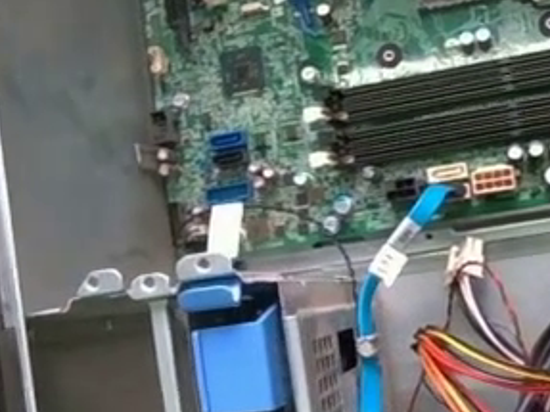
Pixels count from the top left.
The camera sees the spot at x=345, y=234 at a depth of 14.2 in.
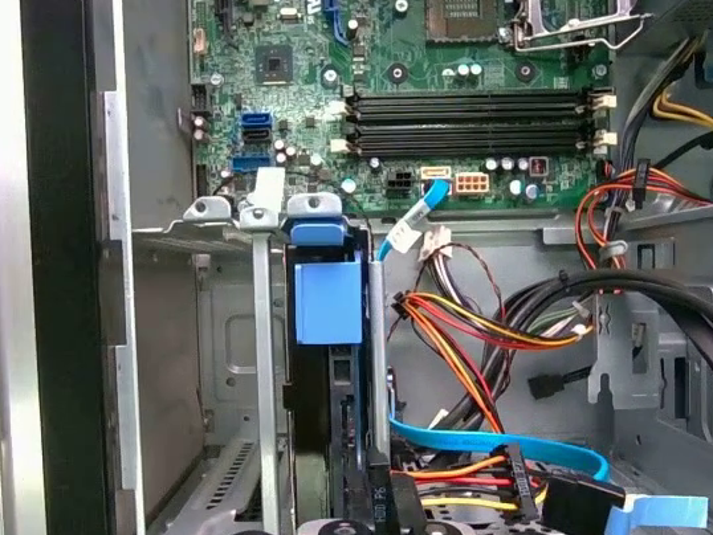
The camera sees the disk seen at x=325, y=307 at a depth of 6.6 in.
